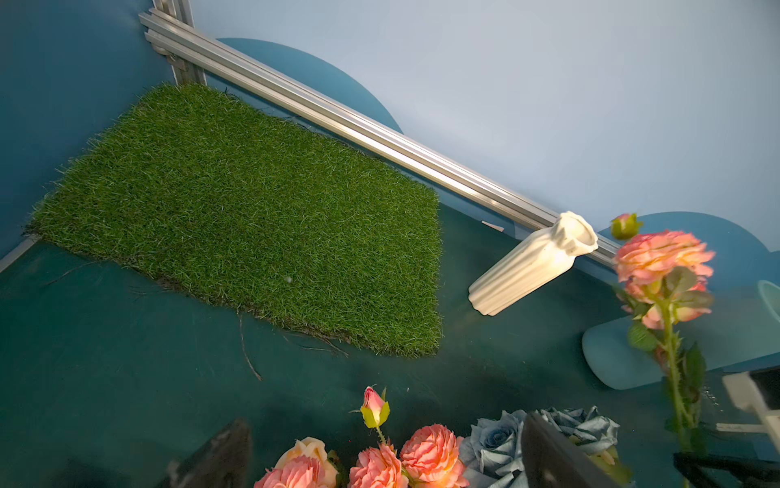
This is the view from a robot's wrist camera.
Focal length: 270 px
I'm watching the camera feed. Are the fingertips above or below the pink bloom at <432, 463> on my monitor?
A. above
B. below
A.

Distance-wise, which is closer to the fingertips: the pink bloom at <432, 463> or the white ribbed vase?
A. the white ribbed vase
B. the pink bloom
B.

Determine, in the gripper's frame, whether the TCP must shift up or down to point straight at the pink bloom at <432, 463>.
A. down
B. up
A.

